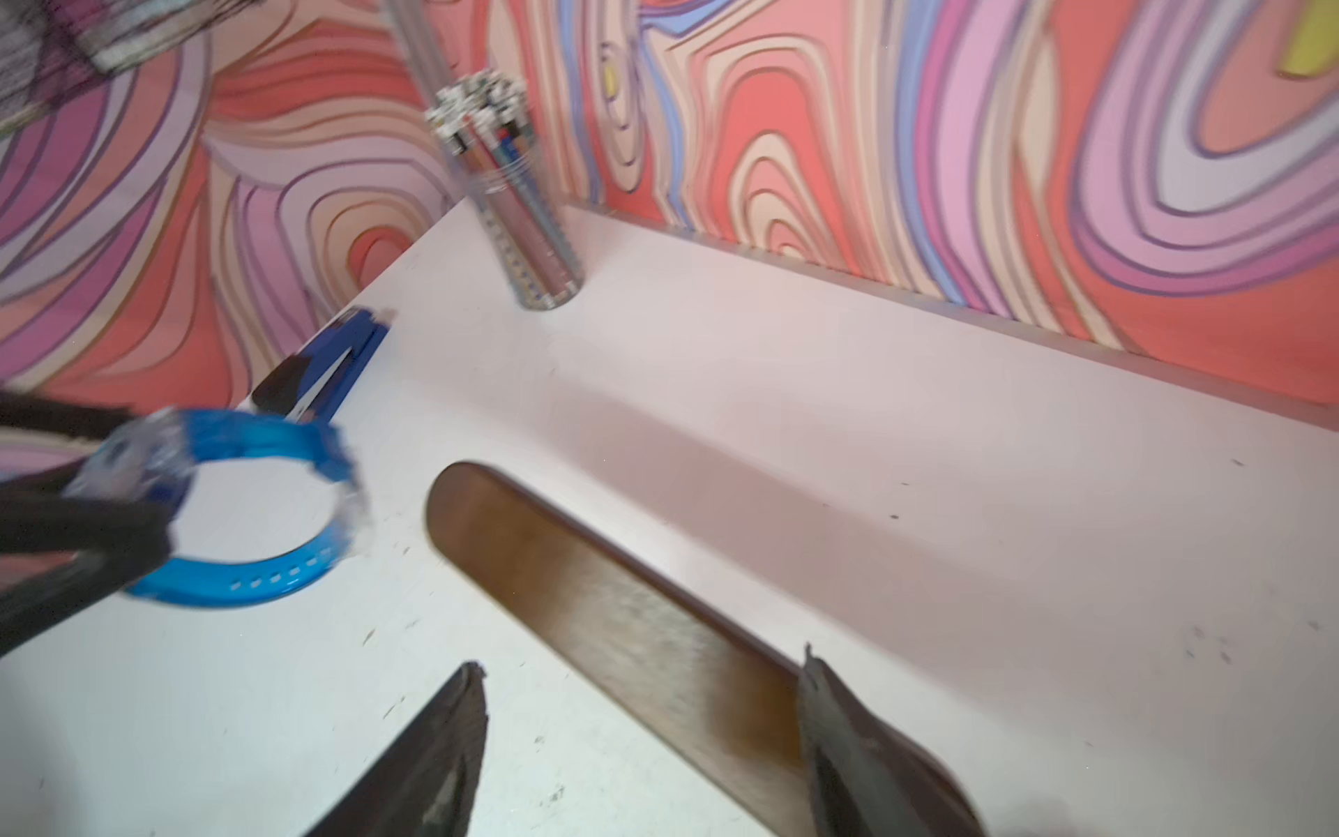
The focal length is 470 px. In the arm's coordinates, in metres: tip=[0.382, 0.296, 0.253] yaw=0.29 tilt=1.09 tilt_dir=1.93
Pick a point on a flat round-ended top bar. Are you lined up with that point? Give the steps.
Flat round-ended top bar: pixel (579, 579)
Spot straight below the gripper: (684, 725)
Offset right in the image ≈ -0.042 m
Offset up in the image ≈ 0.049 m
Image right, in the arm's axes = (cos(yaw), sin(yaw)) = (cos(0.29), sin(0.29)) = (0.958, 0.286)
Image up, in the arm's axes = (-sin(yaw), cos(yaw)) = (-0.286, 0.958)
Move = offset right × image right + offset up × image up = -0.042 × (0.958, 0.286) + 0.049 × (-0.286, 0.958) = (-0.054, 0.035) m
Target = tip + move = (0.382, 0.296) + (-0.054, 0.035) = (0.328, 0.331) m
Distance to move = √((-0.054)² + 0.035²) = 0.064 m
Lined up (within 0.02 m)? 0.064 ≥ 0.02, so no
